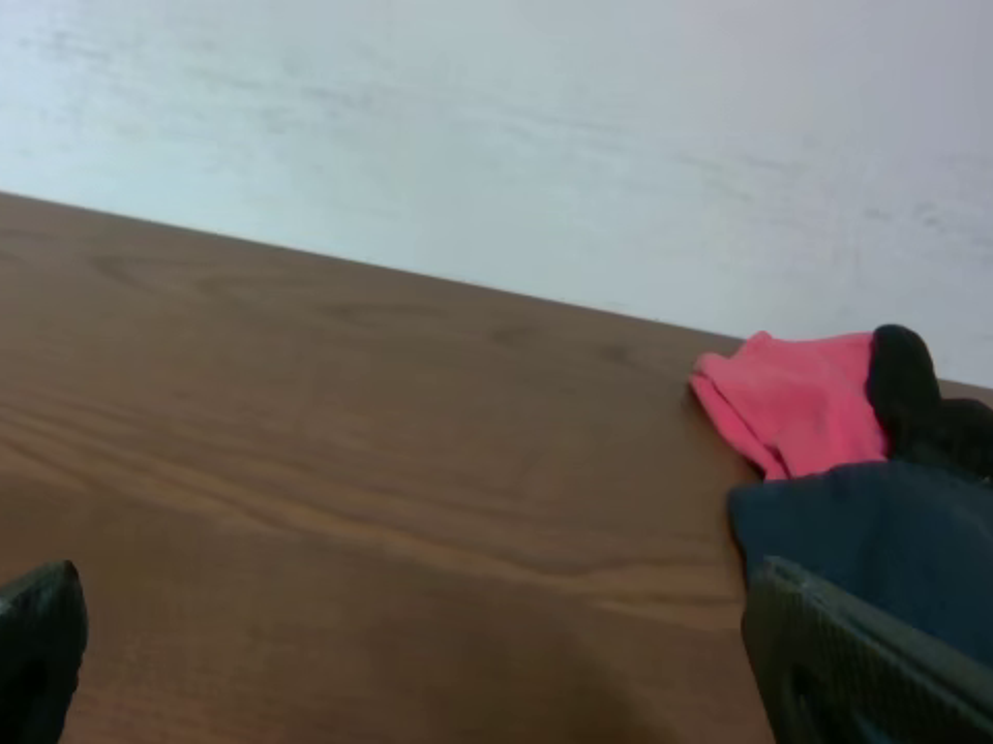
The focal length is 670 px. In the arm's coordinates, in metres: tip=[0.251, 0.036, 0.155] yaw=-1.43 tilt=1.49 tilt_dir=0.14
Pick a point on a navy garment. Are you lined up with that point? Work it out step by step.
Navy garment: pixel (923, 559)
Going straight down, the gripper lands: below the picture
Gap right in the picture ~ 0.251 m
Gap up in the picture ~ 0.162 m
Picture right, in the arm's axes = (cos(yaw), sin(yaw)) = (cos(-1.43), sin(-1.43)) = (0.140, -0.990)
Picture up, in the arm's axes = (-sin(yaw), cos(yaw)) = (0.990, 0.140)
Move = gap right * picture right + gap up * picture up = 0.251 * (0.140, -0.990) + 0.162 * (0.990, 0.140) = (0.196, -0.226) m
Target = tip + move = (0.251, 0.036) + (0.196, -0.226) = (0.447, -0.190) m
Distance to move = sqrt(0.196**2 + (-0.226)**2) = 0.299 m
Lined up (within 0.02 m)? 0.299 >= 0.02, so no
